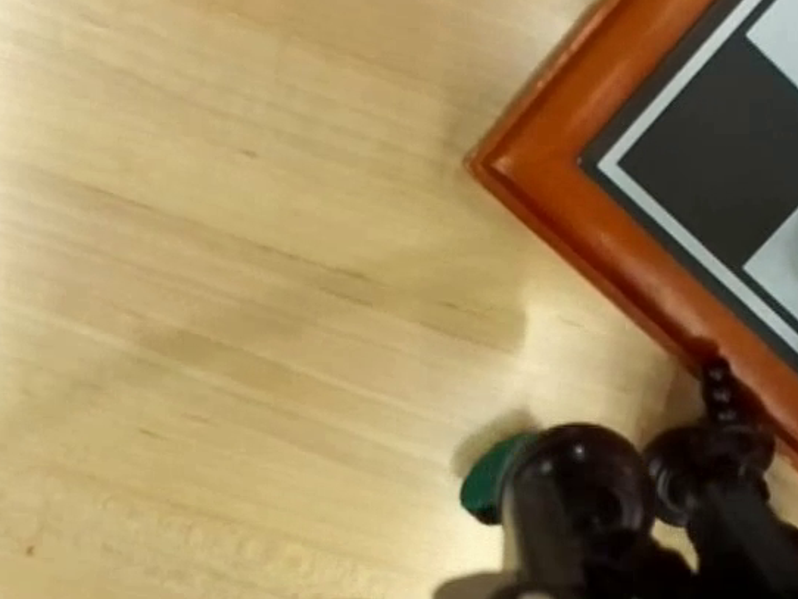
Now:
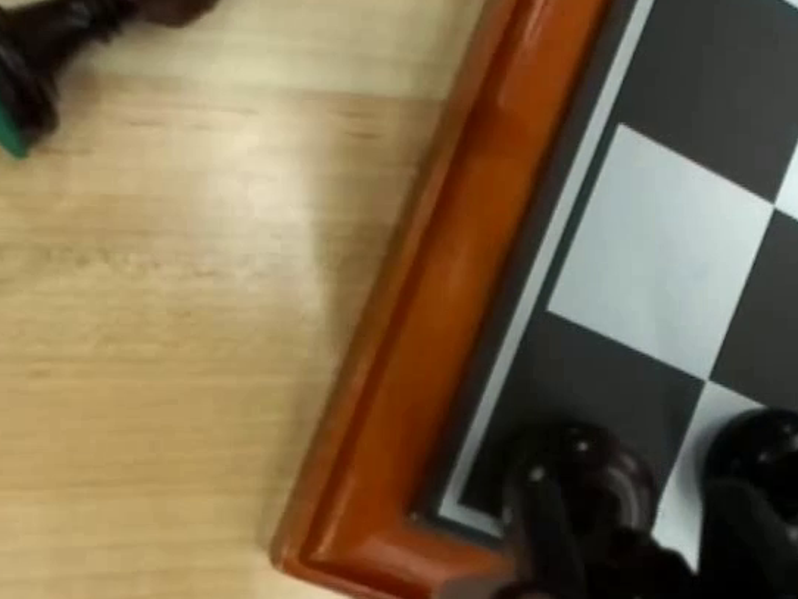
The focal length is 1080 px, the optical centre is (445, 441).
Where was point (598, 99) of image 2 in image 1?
out of view
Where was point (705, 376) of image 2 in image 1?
out of view
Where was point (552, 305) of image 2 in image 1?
[752, 32]
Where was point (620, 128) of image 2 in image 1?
out of view
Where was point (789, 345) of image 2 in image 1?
out of view
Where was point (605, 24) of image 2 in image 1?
out of view
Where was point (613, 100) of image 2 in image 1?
out of view
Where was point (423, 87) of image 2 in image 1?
out of view
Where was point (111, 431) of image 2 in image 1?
[384, 21]
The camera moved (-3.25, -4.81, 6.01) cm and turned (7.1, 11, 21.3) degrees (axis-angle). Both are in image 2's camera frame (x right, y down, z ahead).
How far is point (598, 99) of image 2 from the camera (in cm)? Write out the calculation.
In image 1: out of view, so can't triangulate
Estimated depth ≈ 20.9 cm
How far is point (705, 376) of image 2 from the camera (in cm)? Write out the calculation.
In image 1: out of view, so can't triangulate
Estimated depth ≈ 22.4 cm
